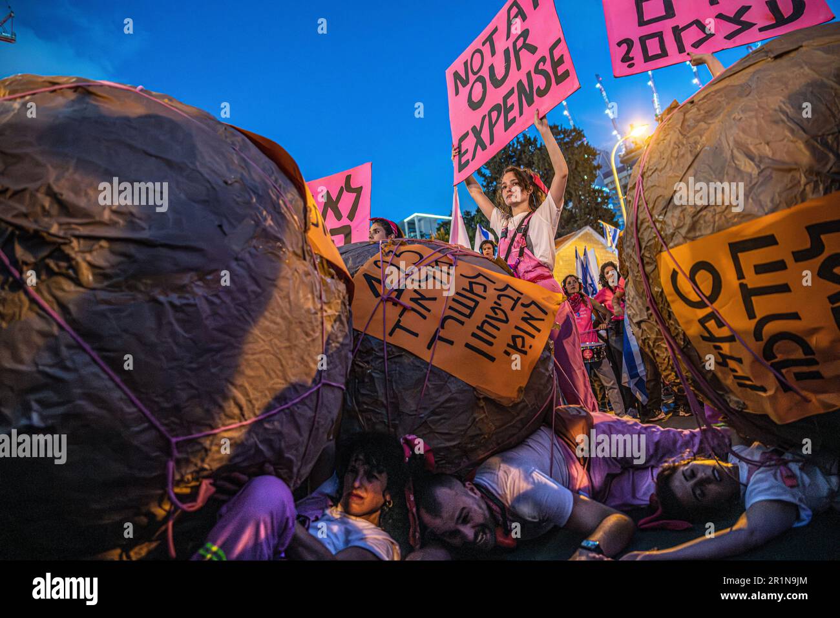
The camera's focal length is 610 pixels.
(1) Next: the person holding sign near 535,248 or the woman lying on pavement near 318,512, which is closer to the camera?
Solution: When the person holding sign near 535,248 and the woman lying on pavement near 318,512 are compared by distance to the camera, the closer is the woman lying on pavement.
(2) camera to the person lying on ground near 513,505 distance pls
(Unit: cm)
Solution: The distance between the lens and the person lying on ground near 513,505 is 232.5 cm.
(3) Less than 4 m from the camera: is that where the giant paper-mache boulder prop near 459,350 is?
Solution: Yes
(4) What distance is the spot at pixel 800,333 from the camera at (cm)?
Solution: The distance between the lens and the spot at pixel 800,333 is 187.3 cm.
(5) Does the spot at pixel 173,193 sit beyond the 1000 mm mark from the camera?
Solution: Yes
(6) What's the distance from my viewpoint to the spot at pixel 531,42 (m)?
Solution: The spot at pixel 531,42 has a depth from the camera of 3.957 m.
